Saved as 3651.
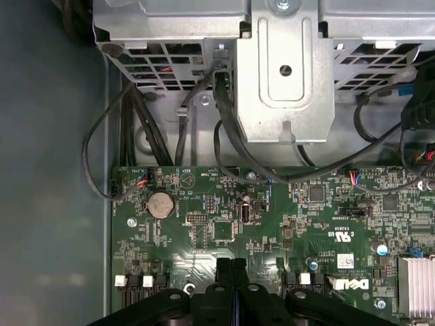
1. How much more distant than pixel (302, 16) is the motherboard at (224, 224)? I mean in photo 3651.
7.9cm.
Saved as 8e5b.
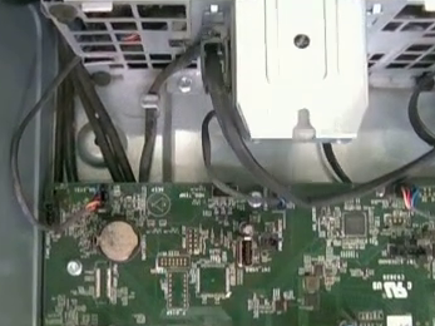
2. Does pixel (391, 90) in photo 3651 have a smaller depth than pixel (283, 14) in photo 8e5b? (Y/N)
N.
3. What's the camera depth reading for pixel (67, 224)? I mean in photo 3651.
15.6cm.
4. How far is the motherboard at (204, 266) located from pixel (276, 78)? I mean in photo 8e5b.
11.3cm.
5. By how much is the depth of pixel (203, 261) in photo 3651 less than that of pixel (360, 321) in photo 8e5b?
4.4cm.
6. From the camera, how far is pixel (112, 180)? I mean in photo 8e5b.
27.5cm.
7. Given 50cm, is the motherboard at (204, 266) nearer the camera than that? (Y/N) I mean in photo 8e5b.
Y.
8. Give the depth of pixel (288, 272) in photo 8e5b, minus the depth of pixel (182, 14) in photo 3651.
12.2cm.
